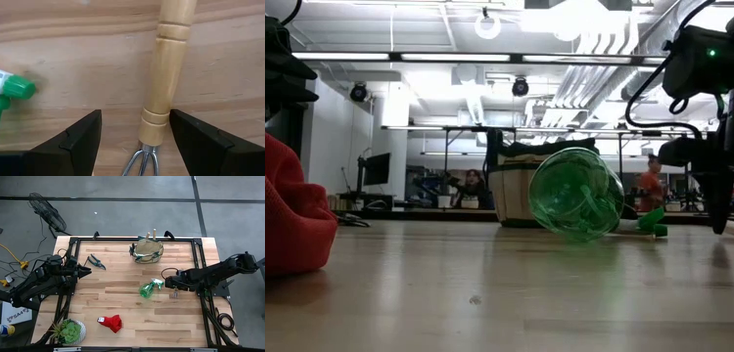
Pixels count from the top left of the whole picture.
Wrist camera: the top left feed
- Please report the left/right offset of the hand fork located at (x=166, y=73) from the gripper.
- right 0.014 m
